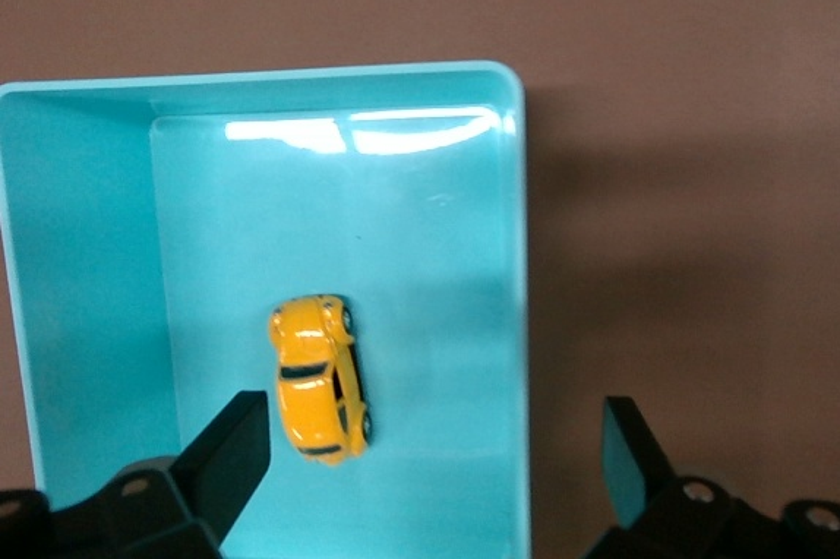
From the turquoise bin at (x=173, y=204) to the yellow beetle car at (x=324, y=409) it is 162mm.
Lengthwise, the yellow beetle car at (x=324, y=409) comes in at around 103mm.
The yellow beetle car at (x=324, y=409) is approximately 49mm in width.
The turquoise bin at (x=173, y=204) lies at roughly 359mm from the camera.
